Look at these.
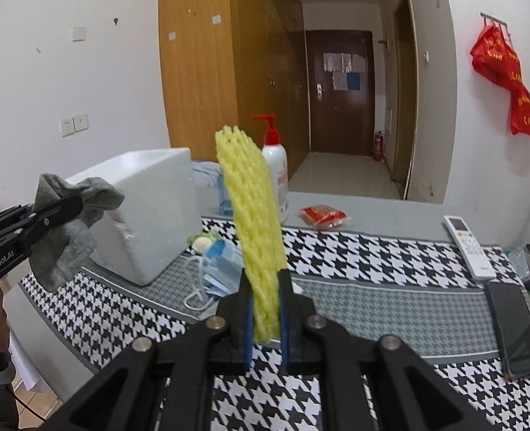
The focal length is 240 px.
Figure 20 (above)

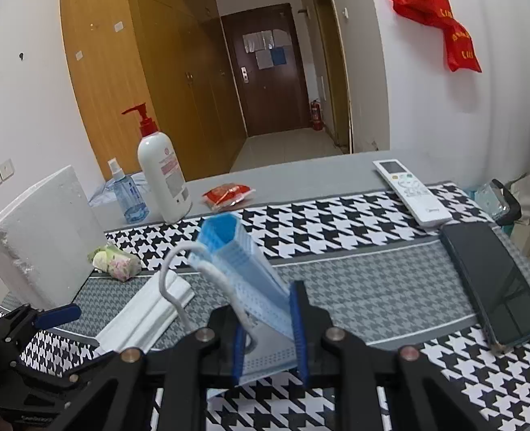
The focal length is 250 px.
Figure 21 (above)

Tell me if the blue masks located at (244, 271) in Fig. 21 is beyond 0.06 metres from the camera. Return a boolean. True
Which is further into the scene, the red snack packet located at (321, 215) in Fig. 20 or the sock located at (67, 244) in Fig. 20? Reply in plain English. Looking at the red snack packet located at (321, 215) in Fig. 20 and the sock located at (67, 244) in Fig. 20, the one further back is the red snack packet.
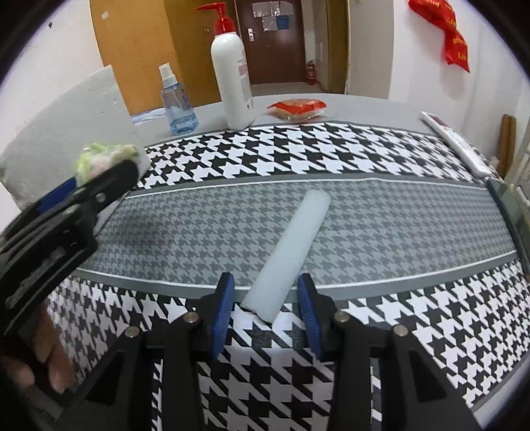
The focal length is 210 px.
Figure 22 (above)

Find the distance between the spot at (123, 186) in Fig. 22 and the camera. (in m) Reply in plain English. The photo places the spot at (123, 186) in Fig. 22 at a depth of 0.089 metres.
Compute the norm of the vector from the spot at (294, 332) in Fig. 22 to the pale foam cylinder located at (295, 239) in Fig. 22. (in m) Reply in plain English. Between the spot at (294, 332) in Fig. 22 and the pale foam cylinder located at (295, 239) in Fig. 22, the distance is 0.064 metres.
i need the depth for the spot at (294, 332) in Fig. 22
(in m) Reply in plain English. Looking through the camera, the spot at (294, 332) in Fig. 22 is about 0.107 metres away.
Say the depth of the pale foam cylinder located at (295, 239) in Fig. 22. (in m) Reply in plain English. In camera coordinates, the pale foam cylinder located at (295, 239) in Fig. 22 has a depth of 0.143 metres.
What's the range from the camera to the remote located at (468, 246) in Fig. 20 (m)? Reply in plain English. The remote located at (468, 246) in Fig. 20 appears at a camera distance of 0.300 metres.
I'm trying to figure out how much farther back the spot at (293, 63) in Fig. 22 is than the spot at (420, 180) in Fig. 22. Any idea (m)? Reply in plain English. Compared with the spot at (420, 180) in Fig. 22, the spot at (293, 63) in Fig. 22 is farther from the lens by 2.636 metres.
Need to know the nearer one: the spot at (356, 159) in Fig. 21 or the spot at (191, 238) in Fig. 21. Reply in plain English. Between the spot at (356, 159) in Fig. 21 and the spot at (191, 238) in Fig. 21, the one closer to the camera is the spot at (191, 238) in Fig. 21.
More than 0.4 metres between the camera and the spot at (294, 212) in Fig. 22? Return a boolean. False
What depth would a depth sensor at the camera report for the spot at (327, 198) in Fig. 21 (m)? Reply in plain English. The camera is separated from the spot at (327, 198) in Fig. 21 by 0.358 metres.
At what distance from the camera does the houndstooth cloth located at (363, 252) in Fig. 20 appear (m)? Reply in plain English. Measured from the camera, the houndstooth cloth located at (363, 252) in Fig. 20 is 0.359 metres away.
